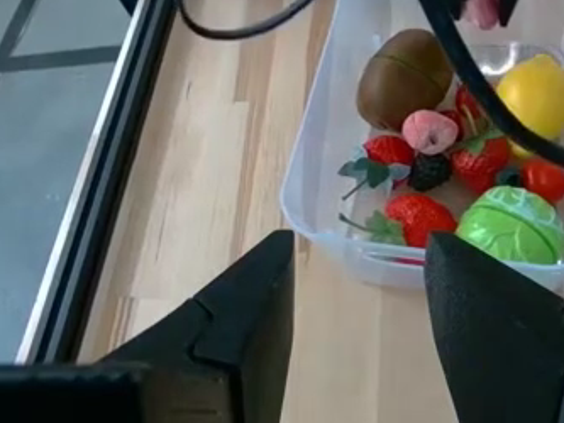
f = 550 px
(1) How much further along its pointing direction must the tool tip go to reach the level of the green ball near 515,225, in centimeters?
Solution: For the fingertips to be even with the green ball near 515,225, the arm must advance 12.2 centimeters.
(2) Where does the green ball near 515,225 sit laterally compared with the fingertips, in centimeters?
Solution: The lateral move that lines the hand up with the green ball near 515,225 is 7.6 centimeters right.
